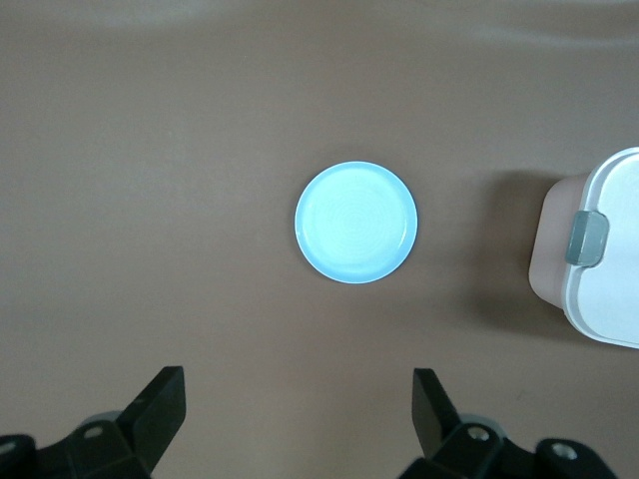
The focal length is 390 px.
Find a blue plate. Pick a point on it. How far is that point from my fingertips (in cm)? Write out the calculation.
Where the fingertips would meet: pixel (298, 390), depth ≈ 16.4 cm
Blue plate: pixel (355, 215), depth ≈ 60.2 cm
Ahead = object depth − fingertip depth = 60.2 − 16.4 = 43.8 cm
Right of the fingertips ≈ 6.2 cm
Down from the fingertips ≈ -10.7 cm
Total distance = √(ahead² + right² + down²) = √(43.8² + 6.2² + (-10.7)²) = 45.5 cm
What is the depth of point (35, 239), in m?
0.61
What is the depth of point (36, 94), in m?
0.59
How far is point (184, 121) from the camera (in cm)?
59.6
